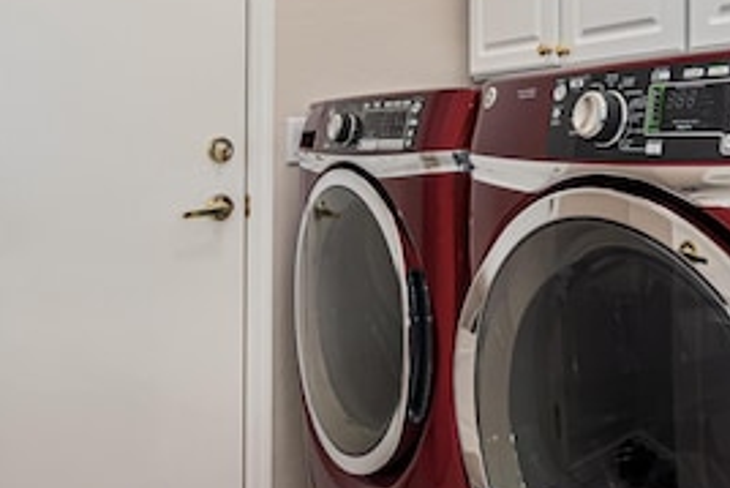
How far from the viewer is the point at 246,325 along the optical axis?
6.58ft

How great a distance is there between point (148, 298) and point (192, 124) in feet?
1.41

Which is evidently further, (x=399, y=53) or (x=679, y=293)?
(x=399, y=53)

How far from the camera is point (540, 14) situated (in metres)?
1.85

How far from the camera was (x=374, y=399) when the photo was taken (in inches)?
61.6

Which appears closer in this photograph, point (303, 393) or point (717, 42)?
point (717, 42)

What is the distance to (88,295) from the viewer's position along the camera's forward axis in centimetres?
184

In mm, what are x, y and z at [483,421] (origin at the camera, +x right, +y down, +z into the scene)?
(181, 258, 1161)

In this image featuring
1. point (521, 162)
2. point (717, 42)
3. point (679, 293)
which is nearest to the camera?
point (679, 293)

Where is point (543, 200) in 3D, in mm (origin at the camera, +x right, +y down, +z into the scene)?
(240, -60, 992)

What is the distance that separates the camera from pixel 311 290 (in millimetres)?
1809

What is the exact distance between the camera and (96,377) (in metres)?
1.87

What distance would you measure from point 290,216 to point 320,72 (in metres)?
0.39

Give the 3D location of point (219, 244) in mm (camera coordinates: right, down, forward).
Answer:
(-356, -10, 1951)

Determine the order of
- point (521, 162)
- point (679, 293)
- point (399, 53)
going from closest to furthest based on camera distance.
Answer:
1. point (679, 293)
2. point (521, 162)
3. point (399, 53)

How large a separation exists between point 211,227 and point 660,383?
50.3 inches

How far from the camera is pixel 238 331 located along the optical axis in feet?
6.56

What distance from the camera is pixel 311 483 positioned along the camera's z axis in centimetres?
187

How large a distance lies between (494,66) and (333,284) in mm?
808

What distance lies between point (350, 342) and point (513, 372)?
59 cm

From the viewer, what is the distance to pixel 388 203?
1450 mm

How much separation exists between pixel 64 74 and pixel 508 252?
1.18m
